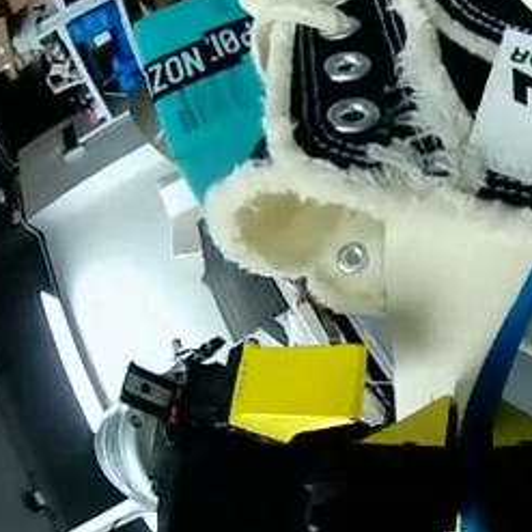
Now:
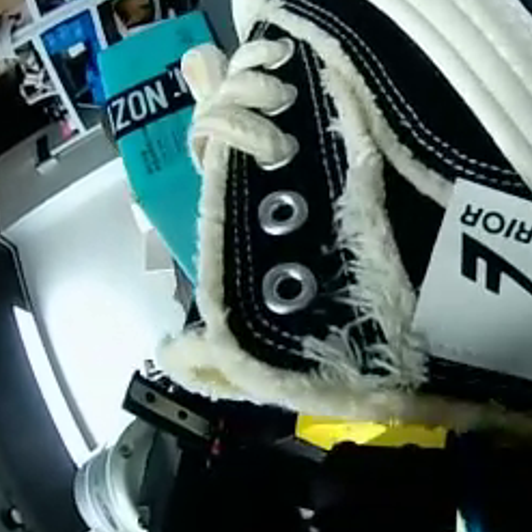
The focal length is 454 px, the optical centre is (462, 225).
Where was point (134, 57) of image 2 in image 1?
[168, 28]
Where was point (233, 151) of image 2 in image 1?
[299, 26]
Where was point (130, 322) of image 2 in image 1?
[158, 304]
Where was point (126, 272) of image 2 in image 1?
[153, 255]
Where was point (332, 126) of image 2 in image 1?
[390, 6]
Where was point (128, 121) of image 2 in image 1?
[165, 84]
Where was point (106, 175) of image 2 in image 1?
[133, 163]
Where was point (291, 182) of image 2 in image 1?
[354, 46]
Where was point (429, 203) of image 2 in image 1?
[479, 60]
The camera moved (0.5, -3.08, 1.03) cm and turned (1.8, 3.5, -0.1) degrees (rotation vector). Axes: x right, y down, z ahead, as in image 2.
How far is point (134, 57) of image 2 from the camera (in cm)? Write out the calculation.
Match in image 1: (168, 28)
Lens distortion: too large to triangulate
Estimated depth ≈ 38.6 cm
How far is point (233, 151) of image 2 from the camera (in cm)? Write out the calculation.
Match in image 1: (299, 26)
Lens distortion: too large to triangulate
Estimated depth ≈ 9.8 cm
